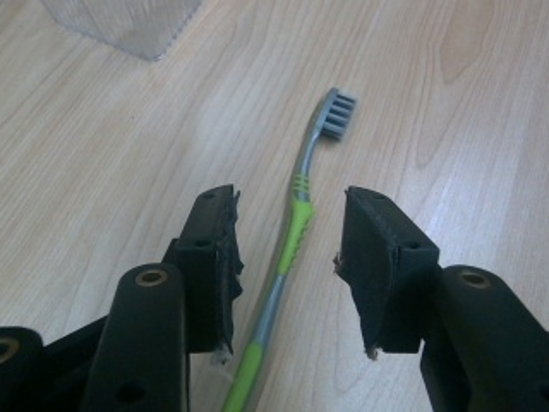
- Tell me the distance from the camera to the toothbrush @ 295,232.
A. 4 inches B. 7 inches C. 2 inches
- B
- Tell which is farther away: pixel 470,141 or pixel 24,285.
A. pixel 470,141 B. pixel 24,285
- A
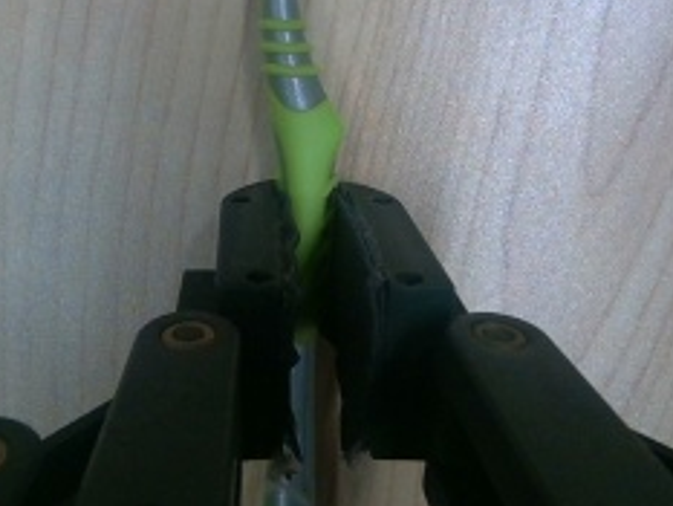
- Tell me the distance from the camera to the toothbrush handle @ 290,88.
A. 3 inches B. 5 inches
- A
